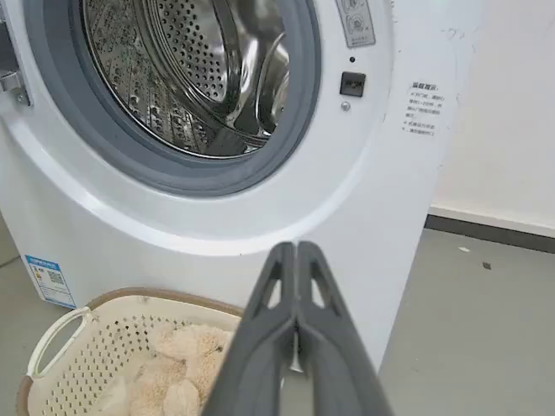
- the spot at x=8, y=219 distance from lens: 65.3 cm
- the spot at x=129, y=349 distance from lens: 65.0 cm
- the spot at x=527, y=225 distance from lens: 93.7 cm
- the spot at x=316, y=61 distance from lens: 40.3 cm
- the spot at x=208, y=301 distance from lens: 60.0 cm
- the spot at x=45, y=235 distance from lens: 64.4 cm
